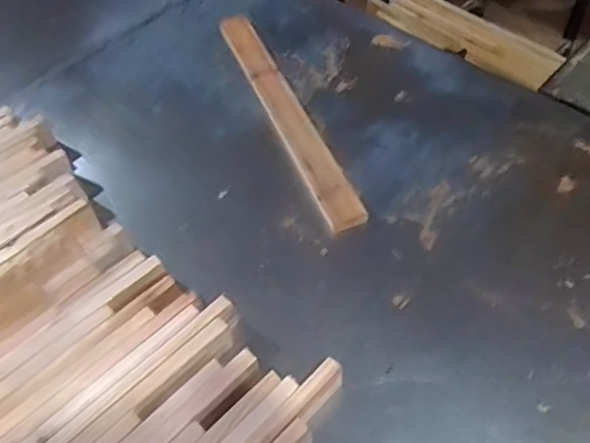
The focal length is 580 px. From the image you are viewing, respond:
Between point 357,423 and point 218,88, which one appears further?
point 218,88

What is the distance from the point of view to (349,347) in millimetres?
686

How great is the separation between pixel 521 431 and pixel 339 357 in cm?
20.7

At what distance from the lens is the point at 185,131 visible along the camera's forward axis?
35.87 inches

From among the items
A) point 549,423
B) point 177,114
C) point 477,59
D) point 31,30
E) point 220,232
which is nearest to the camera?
point 549,423

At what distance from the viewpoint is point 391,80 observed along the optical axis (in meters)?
0.939

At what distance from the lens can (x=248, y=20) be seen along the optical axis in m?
1.088

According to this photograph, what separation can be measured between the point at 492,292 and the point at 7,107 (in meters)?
0.794

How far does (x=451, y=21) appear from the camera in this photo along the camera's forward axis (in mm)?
1372

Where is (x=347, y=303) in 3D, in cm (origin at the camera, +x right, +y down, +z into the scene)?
(6.6, 9.9, 72.0)

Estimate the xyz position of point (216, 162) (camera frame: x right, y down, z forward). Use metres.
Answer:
(-0.113, -0.089, 0.867)

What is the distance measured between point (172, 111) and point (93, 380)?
45.6cm

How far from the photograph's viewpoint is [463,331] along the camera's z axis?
0.679 m

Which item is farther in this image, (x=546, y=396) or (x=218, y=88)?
(x=218, y=88)

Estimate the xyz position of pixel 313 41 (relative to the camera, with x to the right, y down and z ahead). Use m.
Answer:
(0.035, -0.329, 1.041)

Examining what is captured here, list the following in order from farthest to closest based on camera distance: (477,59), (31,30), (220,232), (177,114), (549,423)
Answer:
(477,59), (31,30), (177,114), (220,232), (549,423)

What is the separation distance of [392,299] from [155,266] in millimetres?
289

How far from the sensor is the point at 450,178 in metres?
0.810

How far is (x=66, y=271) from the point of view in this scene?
28.67 inches

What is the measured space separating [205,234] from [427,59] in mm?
481

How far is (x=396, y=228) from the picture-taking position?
77.3 cm

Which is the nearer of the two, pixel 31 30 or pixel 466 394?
pixel 466 394

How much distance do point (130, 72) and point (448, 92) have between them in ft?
1.768
